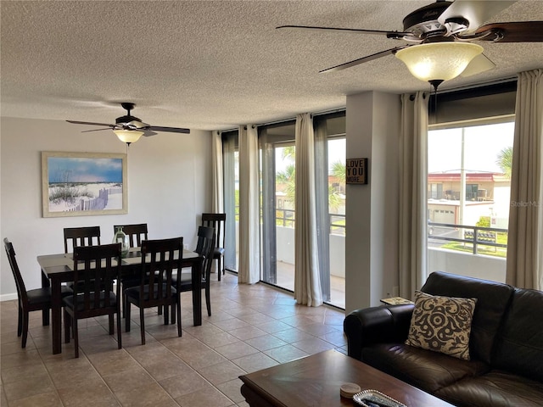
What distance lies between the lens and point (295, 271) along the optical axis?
5.63 metres

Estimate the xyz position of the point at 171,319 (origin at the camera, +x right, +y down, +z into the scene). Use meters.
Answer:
(-1.11, 1.29, 4.80)

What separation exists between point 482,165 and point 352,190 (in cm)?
122

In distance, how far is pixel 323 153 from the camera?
17.4 ft

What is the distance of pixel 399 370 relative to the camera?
2699mm

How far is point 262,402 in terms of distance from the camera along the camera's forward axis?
2.26 metres

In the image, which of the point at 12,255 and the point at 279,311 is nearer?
the point at 12,255

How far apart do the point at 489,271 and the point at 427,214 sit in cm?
75

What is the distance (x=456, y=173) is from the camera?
4.12 m

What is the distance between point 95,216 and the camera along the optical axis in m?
6.27

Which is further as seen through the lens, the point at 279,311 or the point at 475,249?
the point at 279,311

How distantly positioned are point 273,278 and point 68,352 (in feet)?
10.3

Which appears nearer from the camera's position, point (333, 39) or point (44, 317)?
point (333, 39)

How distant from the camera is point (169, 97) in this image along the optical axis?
4344mm

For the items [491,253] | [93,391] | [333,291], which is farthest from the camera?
[333,291]

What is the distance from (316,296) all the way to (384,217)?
1.56m

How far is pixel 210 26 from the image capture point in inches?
94.0

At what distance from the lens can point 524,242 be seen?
11.4 feet

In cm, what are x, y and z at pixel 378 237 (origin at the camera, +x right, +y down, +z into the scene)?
(108, 35, 434)

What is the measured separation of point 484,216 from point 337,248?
2596 mm

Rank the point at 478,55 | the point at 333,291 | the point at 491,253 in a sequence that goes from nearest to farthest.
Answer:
the point at 478,55 → the point at 491,253 → the point at 333,291

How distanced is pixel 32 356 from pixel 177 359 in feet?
4.30

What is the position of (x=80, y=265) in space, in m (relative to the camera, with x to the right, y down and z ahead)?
(-1.85, 0.60, 4.15)
